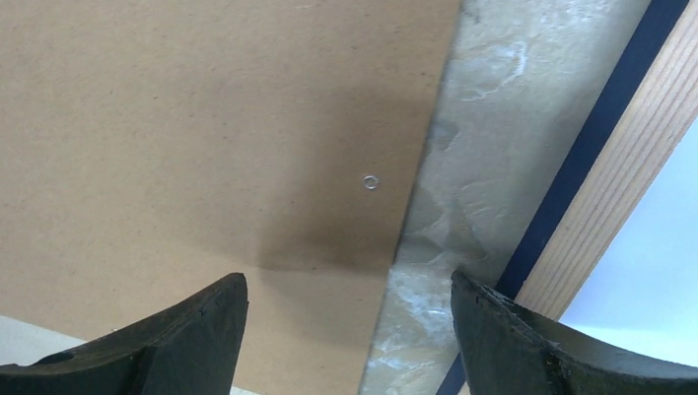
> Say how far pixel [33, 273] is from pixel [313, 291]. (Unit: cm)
13.5 centimeters
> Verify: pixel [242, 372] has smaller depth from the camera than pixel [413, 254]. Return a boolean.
false
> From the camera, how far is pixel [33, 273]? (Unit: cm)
19.6 centimeters
